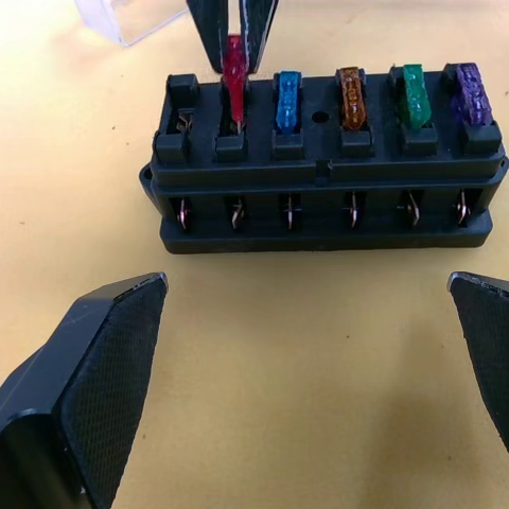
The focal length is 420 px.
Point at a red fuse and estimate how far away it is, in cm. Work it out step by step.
Location: (234, 66)
Edge pixels: (235, 35), (235, 123)
Apparent span = 123 - 35 = 88 px
Actual span: about 2.1 cm
Depth = focal length * actual span / apparent span = 420 * 2.1 / 88 = 10.0 cm
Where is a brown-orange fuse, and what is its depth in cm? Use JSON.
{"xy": [350, 82], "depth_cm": 11.0}
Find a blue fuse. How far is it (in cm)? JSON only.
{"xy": [288, 79], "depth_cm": 11.2}
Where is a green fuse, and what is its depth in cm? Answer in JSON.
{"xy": [419, 113], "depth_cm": 10.2}
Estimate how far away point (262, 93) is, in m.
0.12
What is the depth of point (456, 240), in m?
0.12
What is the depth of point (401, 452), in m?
0.09
